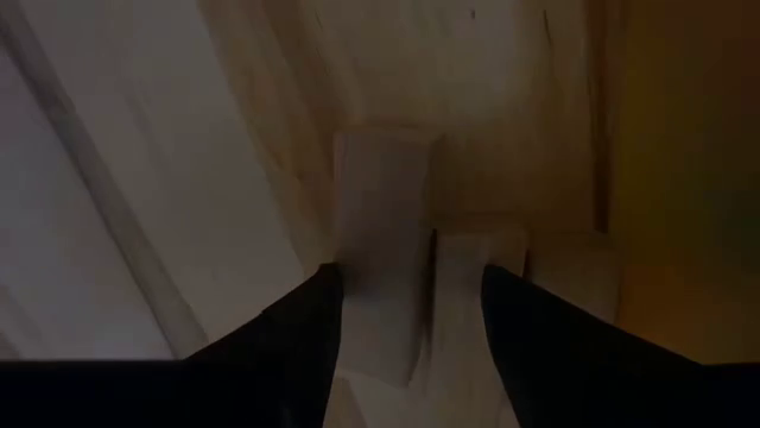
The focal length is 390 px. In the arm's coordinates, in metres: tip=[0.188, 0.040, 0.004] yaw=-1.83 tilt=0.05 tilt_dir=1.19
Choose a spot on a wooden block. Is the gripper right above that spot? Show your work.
Wooden block: pixel (382, 226)
Spot straight below the gripper: (418, 284)
Gap right in the picture: about -0.010 m
Gap up in the picture: about 0.020 m
Picture right, in the arm's axes = (cos(yaw), sin(yaw)) = (cos(-1.83), sin(-1.83)) = (-0.256, -0.967)
Picture up, in the arm's axes = (-sin(yaw), cos(yaw)) = (0.967, -0.256)
Move = gap right * picture right + gap up * picture up = -0.010 * (-0.256, -0.967) + 0.020 * (0.967, -0.256) = (0.022, 0.005) m
Goal = tip + move = (0.188, 0.040) + (0.022, 0.005) = (0.210, 0.045) m
Distance to move = sqrt(0.022^2 + 0.005^2) = 0.023 m
Lined up (within 0.02 m)? 0.023 >= 0.02, so no
